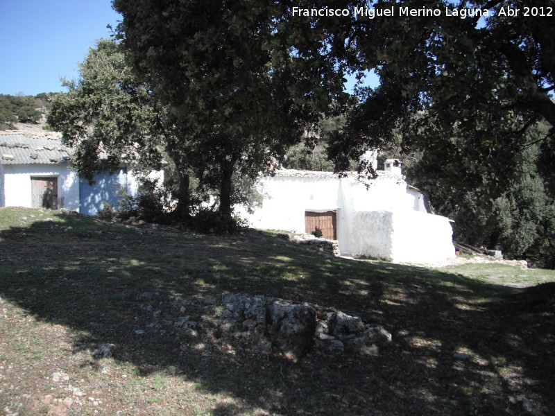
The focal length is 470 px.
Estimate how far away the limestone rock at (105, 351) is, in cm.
465.6
